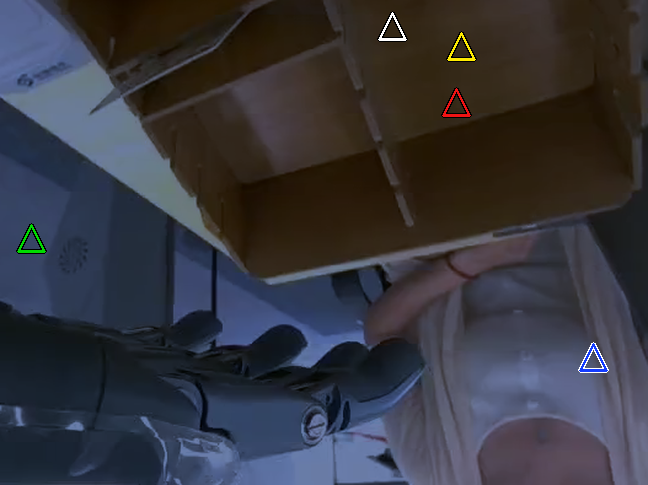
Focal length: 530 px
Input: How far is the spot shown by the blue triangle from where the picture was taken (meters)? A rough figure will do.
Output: about 0.74 meters
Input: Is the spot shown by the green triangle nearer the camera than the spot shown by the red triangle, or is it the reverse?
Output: the spot shown by the red triangle
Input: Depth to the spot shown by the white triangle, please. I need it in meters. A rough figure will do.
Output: about 0.25 meters
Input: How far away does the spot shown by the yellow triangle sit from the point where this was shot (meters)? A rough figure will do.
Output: about 0.26 meters
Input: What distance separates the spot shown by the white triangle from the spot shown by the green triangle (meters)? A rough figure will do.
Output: about 2.37 meters
